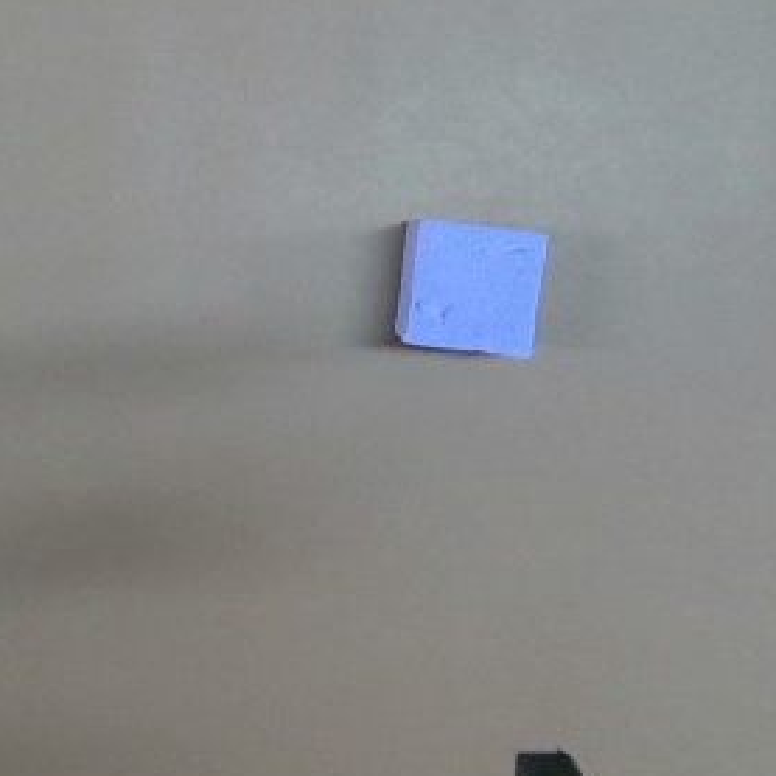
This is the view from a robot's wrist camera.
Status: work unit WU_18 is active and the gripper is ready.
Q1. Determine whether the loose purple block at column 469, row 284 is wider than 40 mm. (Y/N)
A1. Y.

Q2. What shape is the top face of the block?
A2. The top face of the block is roughly square.

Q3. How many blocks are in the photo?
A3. Just one

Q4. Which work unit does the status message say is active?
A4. The active work unit is WU_18.

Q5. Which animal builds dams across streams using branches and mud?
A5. The beaver

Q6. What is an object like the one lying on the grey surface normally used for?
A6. A small block like this is normally used for stacking, building or sorting.

